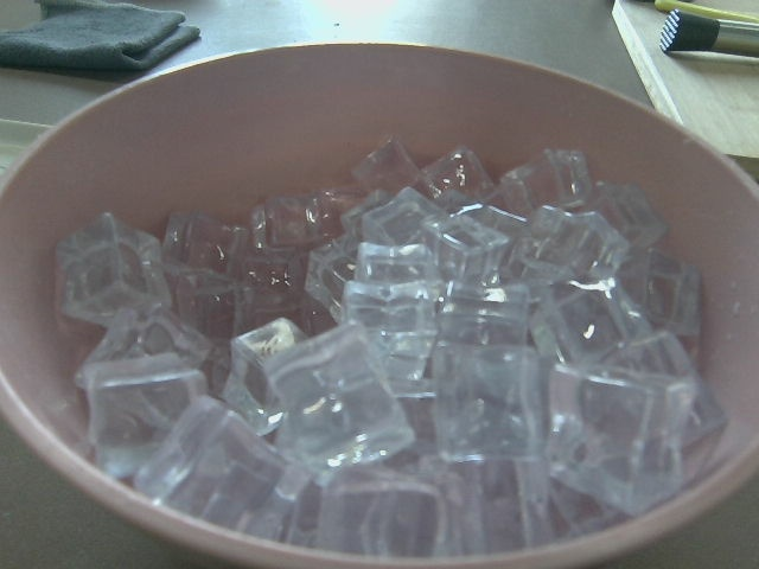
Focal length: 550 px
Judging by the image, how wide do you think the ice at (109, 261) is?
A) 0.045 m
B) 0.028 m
B

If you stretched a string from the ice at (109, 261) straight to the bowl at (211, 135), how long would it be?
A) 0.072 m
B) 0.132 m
A

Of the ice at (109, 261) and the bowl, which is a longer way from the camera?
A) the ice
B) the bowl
B

